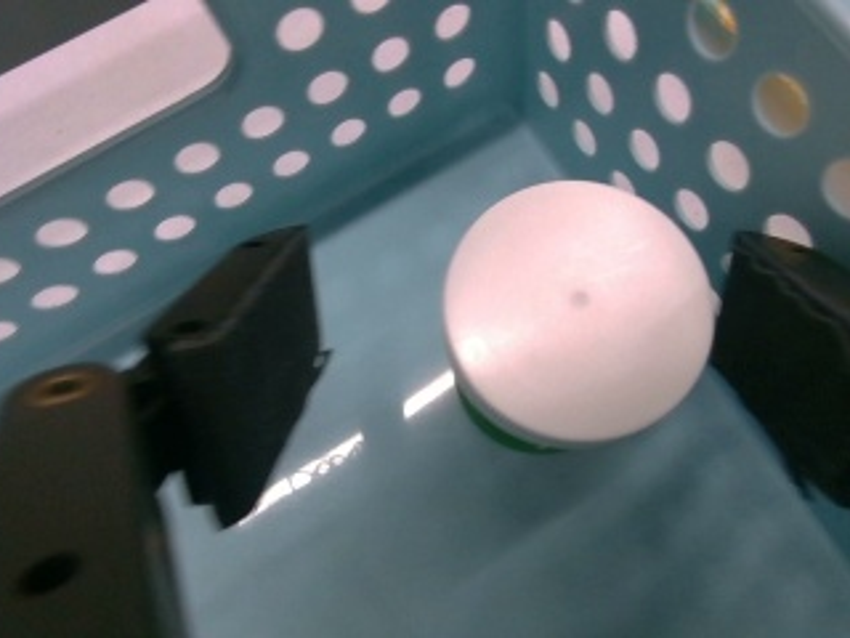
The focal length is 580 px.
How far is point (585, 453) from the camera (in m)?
0.13
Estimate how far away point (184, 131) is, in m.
0.11
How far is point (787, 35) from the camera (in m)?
0.07
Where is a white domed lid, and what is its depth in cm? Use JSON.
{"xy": [569, 325], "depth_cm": 8.5}
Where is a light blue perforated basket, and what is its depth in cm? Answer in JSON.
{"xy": [848, 120], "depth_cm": 7.1}
